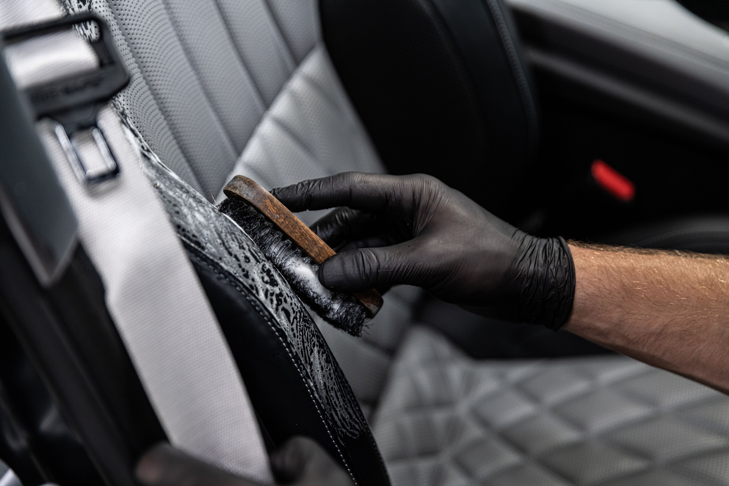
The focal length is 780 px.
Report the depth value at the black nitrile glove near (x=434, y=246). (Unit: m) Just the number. 0.528
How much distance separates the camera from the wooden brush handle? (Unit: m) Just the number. 0.472
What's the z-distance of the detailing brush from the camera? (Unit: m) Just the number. 0.484
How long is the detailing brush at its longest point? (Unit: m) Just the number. 0.121
